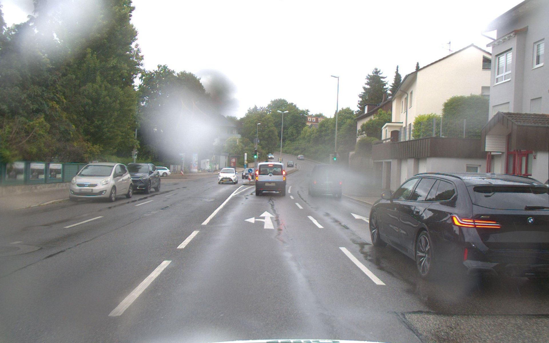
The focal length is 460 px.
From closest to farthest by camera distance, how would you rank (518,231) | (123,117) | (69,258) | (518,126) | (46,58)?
(518,231) → (69,258) → (518,126) → (46,58) → (123,117)

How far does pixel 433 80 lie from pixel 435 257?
34.7m

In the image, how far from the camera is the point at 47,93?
23863mm

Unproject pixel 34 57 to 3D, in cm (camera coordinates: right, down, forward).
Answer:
(-1238, -538, 2341)

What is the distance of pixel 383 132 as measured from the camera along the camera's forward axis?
51065 mm

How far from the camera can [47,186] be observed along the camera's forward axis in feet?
72.6

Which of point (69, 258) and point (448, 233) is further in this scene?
point (69, 258)

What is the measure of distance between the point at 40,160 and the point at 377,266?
769 inches

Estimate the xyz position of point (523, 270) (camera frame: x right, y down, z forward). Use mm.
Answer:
(2811, 1119, 5308)

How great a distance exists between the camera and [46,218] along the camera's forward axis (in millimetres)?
13172

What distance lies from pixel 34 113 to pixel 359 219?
1580 centimetres

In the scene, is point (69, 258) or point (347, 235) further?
point (347, 235)

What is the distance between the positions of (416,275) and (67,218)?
10535mm

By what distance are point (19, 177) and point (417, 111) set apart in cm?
2930

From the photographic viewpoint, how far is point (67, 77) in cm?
2751

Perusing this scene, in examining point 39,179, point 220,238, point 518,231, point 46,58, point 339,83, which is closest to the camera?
point 518,231

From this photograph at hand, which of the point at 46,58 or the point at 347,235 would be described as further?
the point at 46,58

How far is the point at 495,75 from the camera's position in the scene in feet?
88.2

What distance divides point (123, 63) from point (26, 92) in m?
10.7

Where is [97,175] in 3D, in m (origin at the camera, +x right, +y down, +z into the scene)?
(-7.51, 0.27, 19.04)

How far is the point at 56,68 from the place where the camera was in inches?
1075

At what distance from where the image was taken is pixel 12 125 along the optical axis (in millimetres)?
19570

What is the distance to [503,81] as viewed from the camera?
2615 centimetres
